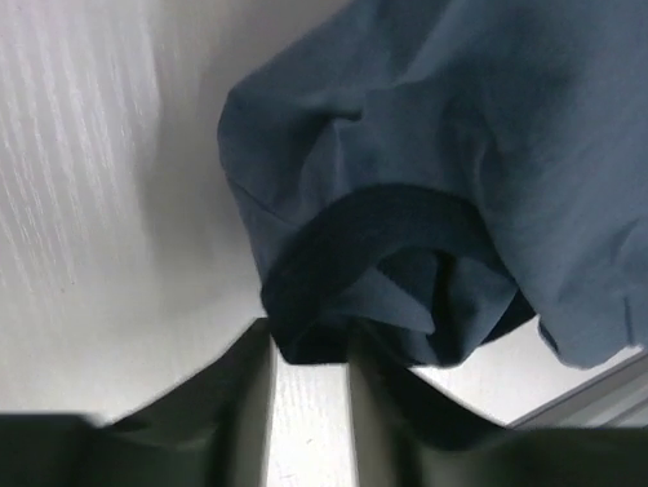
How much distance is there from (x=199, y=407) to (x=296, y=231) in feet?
0.213

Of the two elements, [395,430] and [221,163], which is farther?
[221,163]

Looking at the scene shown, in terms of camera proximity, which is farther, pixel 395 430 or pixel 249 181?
pixel 249 181

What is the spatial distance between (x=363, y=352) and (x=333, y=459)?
117mm

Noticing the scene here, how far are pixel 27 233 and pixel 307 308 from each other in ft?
0.241

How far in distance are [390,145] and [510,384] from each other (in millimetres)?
173

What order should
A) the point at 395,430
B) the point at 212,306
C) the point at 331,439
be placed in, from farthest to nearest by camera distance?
the point at 331,439, the point at 212,306, the point at 395,430

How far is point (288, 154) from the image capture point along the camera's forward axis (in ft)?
0.449

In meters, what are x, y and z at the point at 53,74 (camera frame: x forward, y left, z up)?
(0.116, 0.063, 0.039)

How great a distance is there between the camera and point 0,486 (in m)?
0.030

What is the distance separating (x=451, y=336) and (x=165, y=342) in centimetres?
9.0

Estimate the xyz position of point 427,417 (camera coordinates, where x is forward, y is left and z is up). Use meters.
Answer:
(0.077, -0.016, -0.027)

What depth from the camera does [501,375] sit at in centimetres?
25.2

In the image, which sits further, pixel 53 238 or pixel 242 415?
pixel 53 238

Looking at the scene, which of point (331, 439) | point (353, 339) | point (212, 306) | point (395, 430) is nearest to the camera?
point (395, 430)

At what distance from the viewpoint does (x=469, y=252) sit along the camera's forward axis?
0.147 meters

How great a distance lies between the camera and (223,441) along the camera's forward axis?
0.068m

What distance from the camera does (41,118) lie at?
11.7cm

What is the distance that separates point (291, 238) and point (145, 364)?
6.2cm

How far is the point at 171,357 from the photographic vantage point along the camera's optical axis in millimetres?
156

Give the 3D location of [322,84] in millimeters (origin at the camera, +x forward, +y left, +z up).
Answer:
(134, 1, 41)

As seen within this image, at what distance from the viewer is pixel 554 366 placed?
27.5 cm

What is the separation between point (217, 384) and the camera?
0.093 meters
